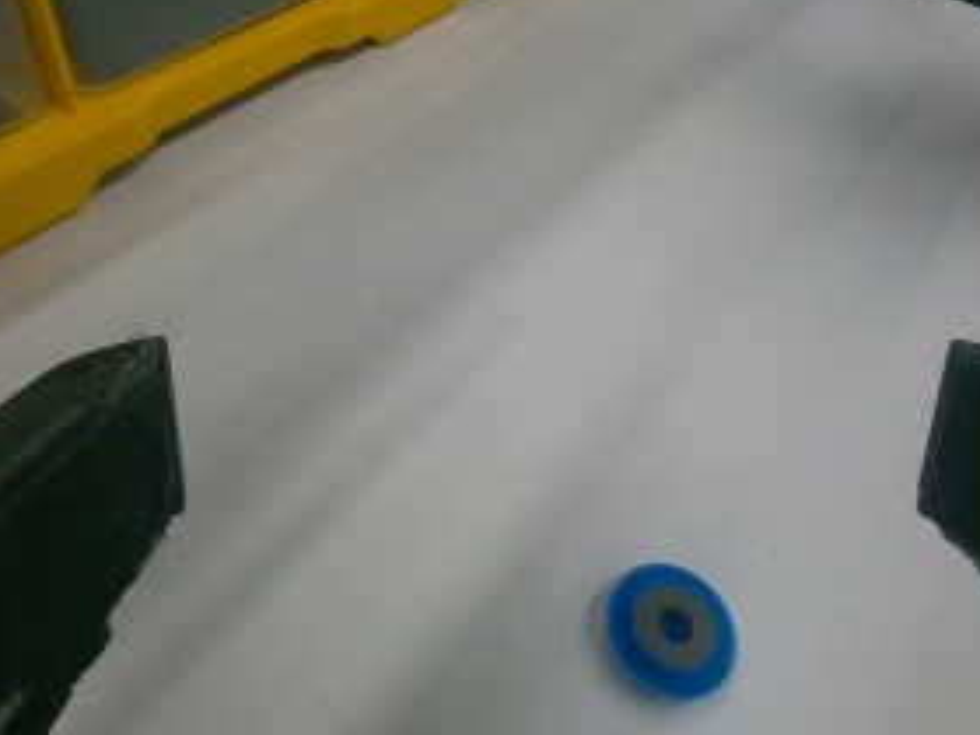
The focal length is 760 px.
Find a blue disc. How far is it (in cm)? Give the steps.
Location: (670, 628)
Opposite edges: (607, 631), (733, 631)
Apparent size = 733 - 607 = 126 px
Physical size ≈ 2.9 cm
Distance from the camera = focal length * physical size / apparent size = 760 * 2.9 / 126 = 17.5 cm
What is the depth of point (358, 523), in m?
0.180
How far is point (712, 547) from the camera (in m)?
0.189
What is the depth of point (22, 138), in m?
0.213
